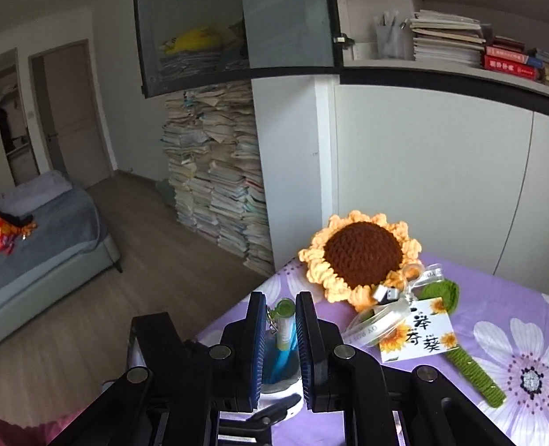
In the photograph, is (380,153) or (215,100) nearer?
(380,153)

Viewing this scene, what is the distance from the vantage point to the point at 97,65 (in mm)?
2592

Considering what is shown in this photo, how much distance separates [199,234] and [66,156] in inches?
106.62

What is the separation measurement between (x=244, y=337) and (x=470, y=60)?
0.73 metres

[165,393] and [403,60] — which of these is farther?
[403,60]

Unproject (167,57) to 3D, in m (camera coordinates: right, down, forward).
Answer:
(-0.168, -0.261, 0.347)

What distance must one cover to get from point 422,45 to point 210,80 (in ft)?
1.73

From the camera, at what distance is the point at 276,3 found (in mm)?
450

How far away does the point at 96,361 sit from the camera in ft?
2.80

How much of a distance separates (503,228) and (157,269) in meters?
1.53

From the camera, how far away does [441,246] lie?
65.2 cm

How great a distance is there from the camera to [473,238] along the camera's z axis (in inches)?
22.56

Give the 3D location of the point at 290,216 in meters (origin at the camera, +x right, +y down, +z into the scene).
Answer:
(0.053, -0.021, 0.915)

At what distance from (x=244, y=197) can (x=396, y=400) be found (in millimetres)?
1179

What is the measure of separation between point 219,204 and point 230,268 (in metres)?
0.33

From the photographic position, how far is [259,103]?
780 millimetres

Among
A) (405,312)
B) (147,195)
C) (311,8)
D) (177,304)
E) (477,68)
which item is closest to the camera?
(405,312)

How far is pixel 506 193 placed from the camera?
467 mm

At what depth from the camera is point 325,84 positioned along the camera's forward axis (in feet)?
2.15

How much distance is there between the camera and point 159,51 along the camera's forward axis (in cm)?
33.3

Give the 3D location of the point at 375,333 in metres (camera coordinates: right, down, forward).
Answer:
(0.128, 0.139, 0.308)

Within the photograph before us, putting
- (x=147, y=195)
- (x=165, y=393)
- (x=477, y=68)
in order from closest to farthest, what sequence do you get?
1. (x=165, y=393)
2. (x=477, y=68)
3. (x=147, y=195)
